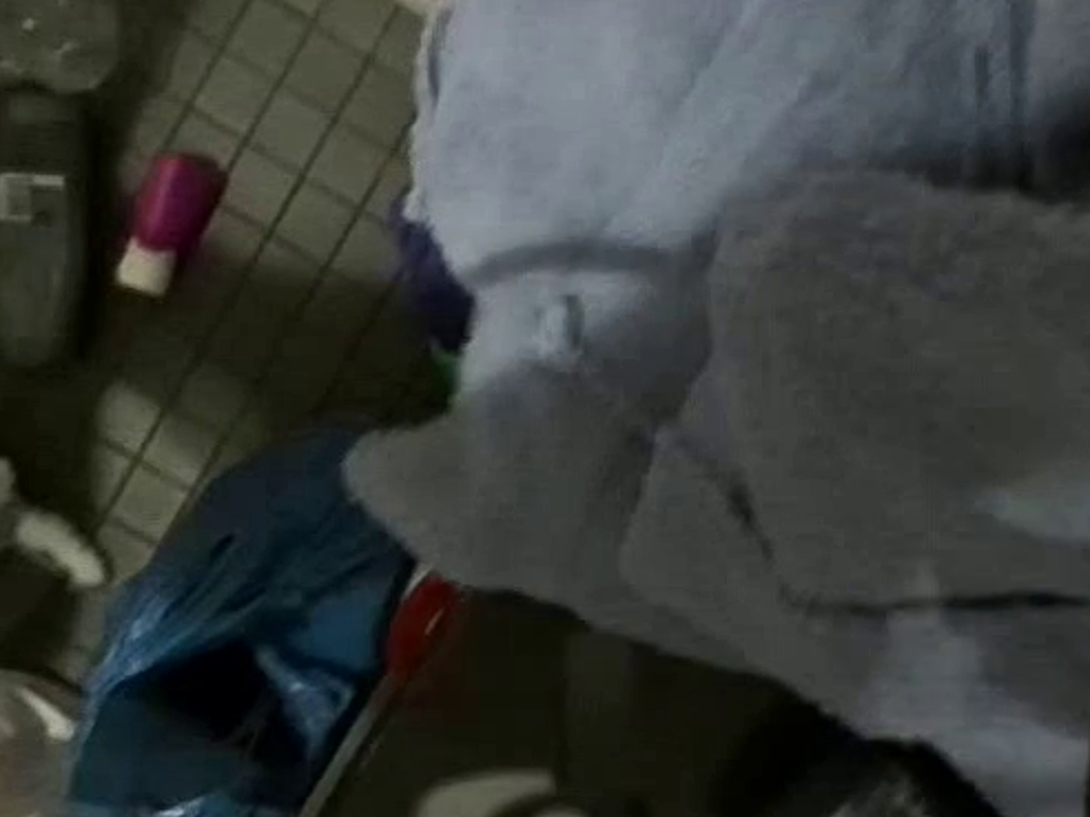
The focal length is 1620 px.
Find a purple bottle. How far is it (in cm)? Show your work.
Location: (176, 213)
Edges: (135, 290), (199, 154)
Apparent size = √((199 − 135)² + (290 − 154)²) = 150 px
Physical size ≈ 11.6 cm
Distance = focal length × physical size ÷ apparent size = 1620 × 11.6 ÷ 150 = 125.3 cm
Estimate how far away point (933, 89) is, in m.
0.333
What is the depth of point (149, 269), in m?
1.258
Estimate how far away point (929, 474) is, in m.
0.253
